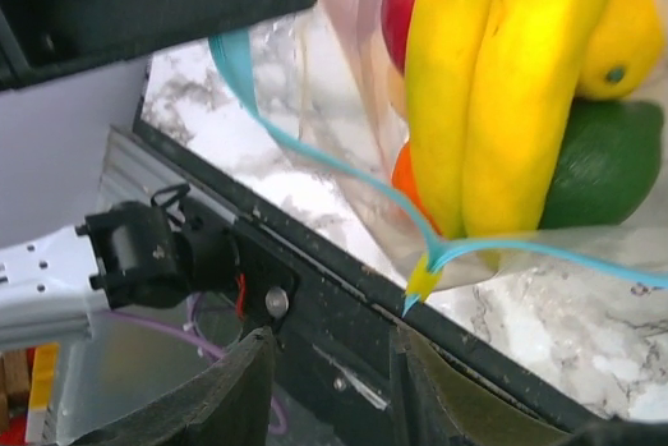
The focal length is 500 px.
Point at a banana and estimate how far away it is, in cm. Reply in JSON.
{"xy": [547, 9], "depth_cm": 15.9}
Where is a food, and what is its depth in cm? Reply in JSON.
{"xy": [626, 46], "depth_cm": 17.7}
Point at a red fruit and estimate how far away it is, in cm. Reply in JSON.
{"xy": [391, 31], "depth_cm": 21.7}
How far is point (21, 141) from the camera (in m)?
0.60
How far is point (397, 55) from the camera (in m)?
0.22
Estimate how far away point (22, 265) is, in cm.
38.4
